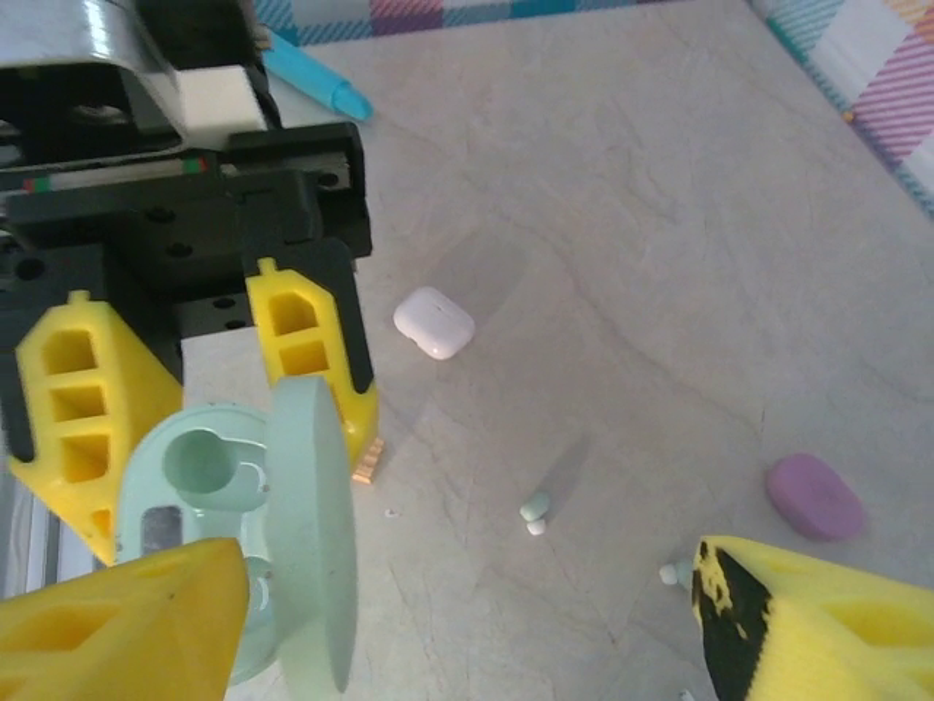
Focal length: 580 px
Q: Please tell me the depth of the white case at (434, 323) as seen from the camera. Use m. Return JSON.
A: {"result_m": 0.432}
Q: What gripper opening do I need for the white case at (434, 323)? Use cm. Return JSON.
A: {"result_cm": 5.9}
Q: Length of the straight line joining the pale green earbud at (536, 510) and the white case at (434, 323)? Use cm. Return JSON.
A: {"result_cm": 15.4}
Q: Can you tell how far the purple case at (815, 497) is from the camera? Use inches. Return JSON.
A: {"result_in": 14.7}
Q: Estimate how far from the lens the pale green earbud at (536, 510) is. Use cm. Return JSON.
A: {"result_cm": 37.8}
